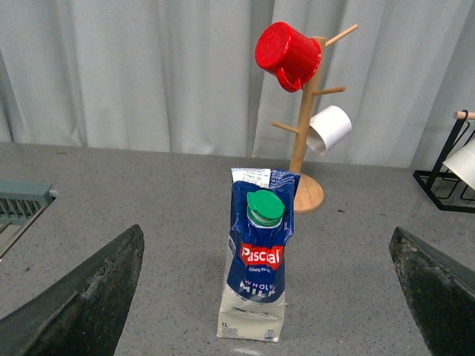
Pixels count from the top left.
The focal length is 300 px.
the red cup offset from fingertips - Right by 6 centimeters, up by 2 centimeters and forward by 34 centimeters
